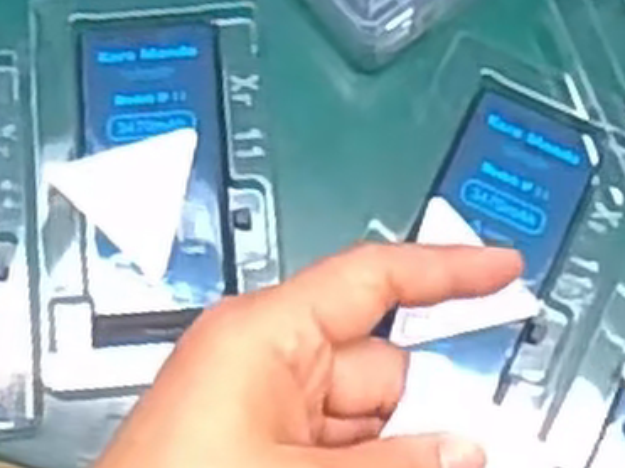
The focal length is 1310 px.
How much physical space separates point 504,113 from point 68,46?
0.138 m

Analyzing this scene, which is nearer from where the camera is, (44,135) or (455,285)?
(455,285)

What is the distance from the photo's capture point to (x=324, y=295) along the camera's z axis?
12.89 inches

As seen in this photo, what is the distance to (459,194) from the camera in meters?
0.402

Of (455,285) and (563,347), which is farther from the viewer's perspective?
(563,347)

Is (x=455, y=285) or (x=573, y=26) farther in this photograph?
(x=573, y=26)

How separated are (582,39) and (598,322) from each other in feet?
0.296

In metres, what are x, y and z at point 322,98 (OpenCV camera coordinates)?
(0.003, -0.043, 0.413)

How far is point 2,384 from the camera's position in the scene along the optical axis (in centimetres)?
39.2

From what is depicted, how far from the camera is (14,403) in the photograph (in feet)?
1.287

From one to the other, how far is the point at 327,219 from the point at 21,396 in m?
0.106

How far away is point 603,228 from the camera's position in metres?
0.398

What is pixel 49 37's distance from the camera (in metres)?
0.413

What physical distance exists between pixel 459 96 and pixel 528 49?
0.027 m

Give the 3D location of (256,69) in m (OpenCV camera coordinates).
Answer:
(-0.017, -0.052, 0.414)

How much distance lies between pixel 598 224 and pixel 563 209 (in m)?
0.012

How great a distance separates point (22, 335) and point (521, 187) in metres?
0.158

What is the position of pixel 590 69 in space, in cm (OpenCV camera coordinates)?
(8.7, -5.2, 41.0)

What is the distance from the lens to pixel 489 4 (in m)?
0.415

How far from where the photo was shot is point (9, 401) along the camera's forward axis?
392mm

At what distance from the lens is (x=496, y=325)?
1.291 feet
